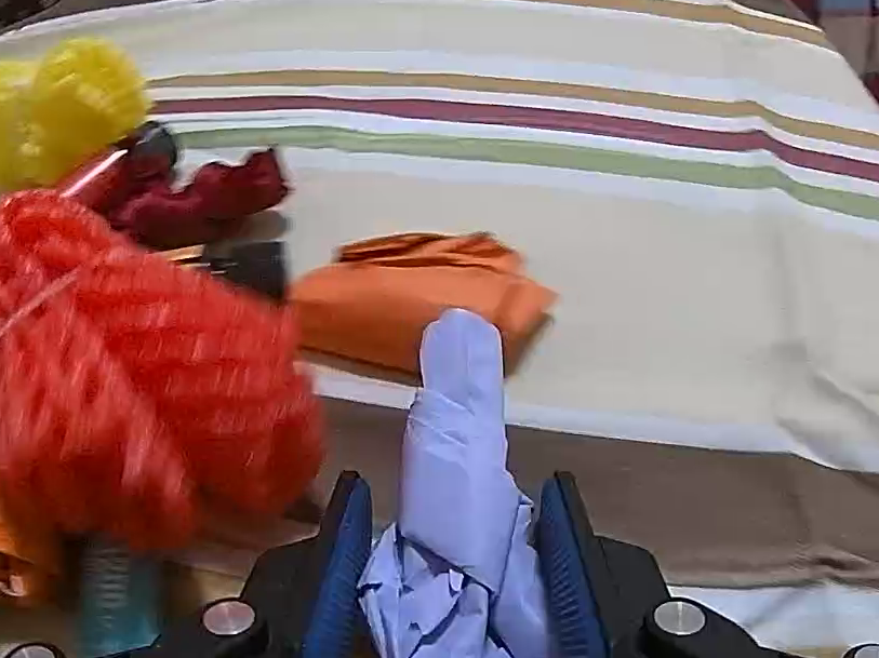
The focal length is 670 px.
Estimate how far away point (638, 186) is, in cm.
18.6
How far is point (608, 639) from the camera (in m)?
0.07
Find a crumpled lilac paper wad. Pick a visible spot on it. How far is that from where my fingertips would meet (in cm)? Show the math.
Where the fingertips would meet: at (464, 513), depth: about 12.9 cm
Crumpled lilac paper wad: at (464, 497), depth: about 10.6 cm
Forward = object depth - fingertip depth = 10.6 - 12.9 = -2.3 cm
Right of the fingertips: about 0.0 cm
Down from the fingertips: about -0.9 cm
Straight-line distance = sqrt(forward^2 + right^2 + down^2) = sqrt((-2.3)^2 + 0.0^2 + (-0.9)^2) = 2.5 cm
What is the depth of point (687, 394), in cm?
13.9
